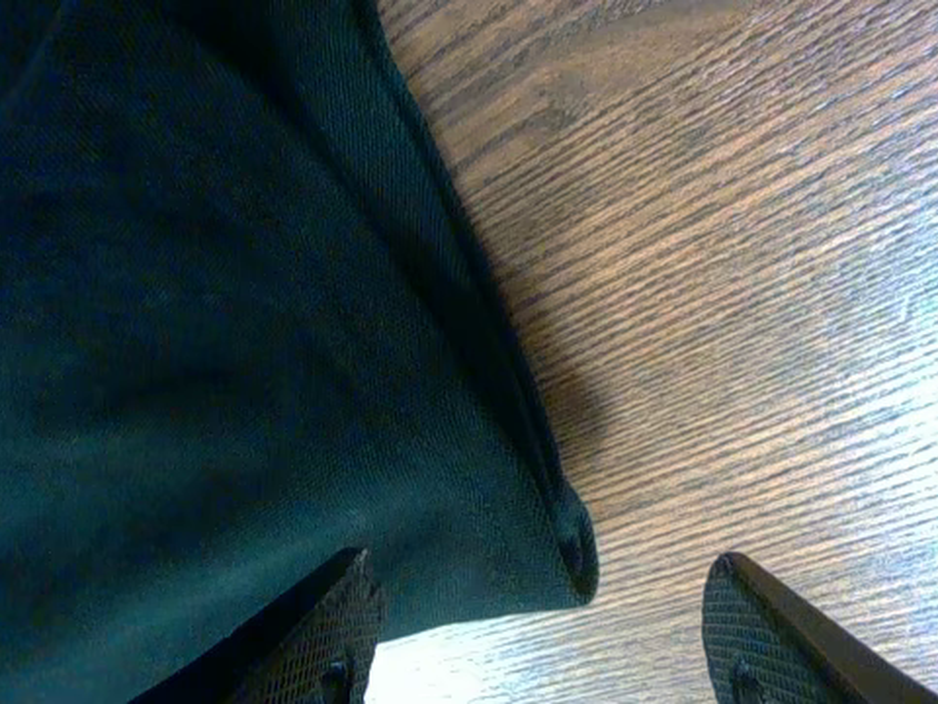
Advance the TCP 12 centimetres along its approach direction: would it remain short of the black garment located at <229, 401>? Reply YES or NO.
NO
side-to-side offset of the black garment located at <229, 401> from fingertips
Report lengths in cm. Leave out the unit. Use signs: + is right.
-7.4
